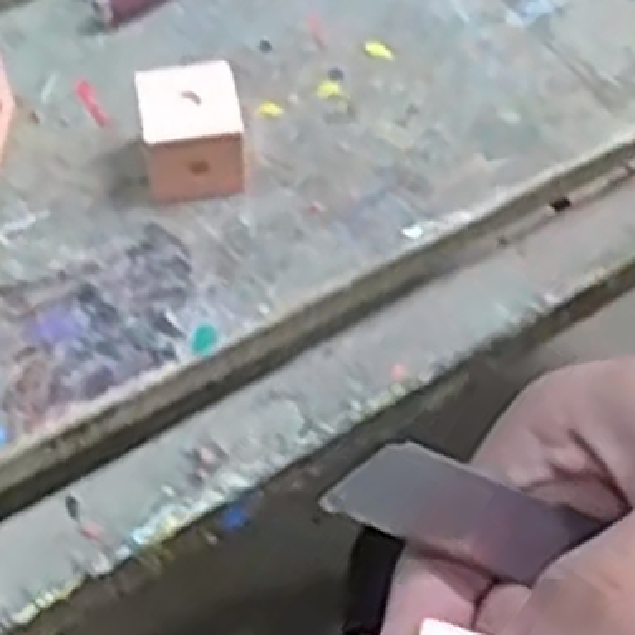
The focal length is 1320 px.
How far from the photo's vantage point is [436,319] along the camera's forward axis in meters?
0.449

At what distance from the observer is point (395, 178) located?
17.81 inches

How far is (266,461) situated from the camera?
0.424 metres

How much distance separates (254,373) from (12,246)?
3.51 inches

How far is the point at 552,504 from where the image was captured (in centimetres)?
26.7

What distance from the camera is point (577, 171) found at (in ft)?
1.496

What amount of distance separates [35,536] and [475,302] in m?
0.165

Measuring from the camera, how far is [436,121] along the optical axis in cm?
46.6

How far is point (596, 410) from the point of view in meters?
0.261

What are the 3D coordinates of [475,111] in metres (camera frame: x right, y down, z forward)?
(0.056, -0.073, 0.468)

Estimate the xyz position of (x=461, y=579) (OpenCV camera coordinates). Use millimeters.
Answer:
(29, 53, 268)

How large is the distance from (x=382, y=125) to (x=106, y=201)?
0.099 meters

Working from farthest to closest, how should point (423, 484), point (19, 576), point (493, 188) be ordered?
point (493, 188) → point (19, 576) → point (423, 484)

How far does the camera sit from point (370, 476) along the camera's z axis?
0.858 feet

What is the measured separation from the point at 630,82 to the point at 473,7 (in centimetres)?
6.7

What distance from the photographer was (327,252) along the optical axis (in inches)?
17.02

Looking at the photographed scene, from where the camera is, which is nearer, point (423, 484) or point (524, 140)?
point (423, 484)

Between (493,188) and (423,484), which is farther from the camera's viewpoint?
(493,188)

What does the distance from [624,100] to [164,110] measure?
165 mm

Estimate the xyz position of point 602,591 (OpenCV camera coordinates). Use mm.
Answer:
(47, 45, 216)

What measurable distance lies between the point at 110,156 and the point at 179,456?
10.8 cm

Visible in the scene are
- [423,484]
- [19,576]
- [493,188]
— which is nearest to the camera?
[423,484]
